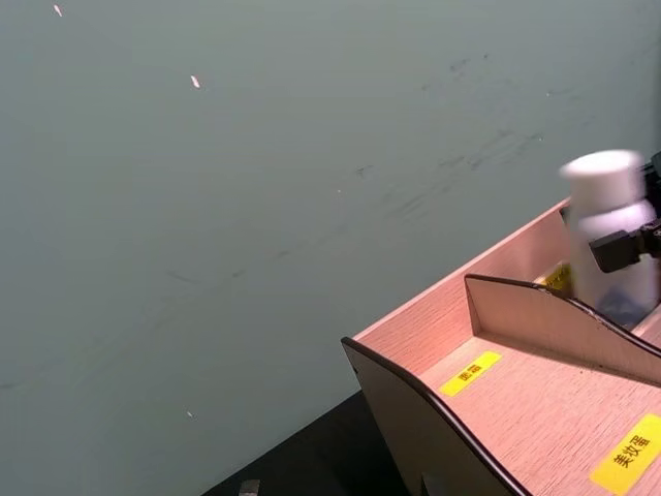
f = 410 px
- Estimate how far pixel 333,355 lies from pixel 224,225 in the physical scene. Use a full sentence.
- From pixel 224,225 to pixel 333,355 it is 18.4 cm.
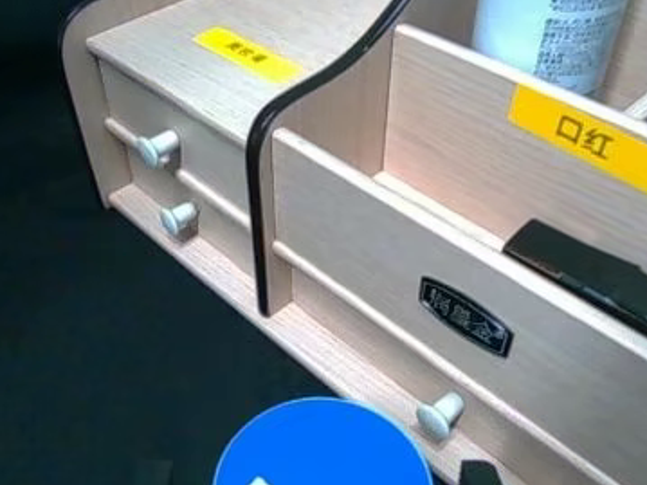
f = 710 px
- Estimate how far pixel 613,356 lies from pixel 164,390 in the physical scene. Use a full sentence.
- From pixel 164,390 to pixel 613,356 it is 15.7 cm.
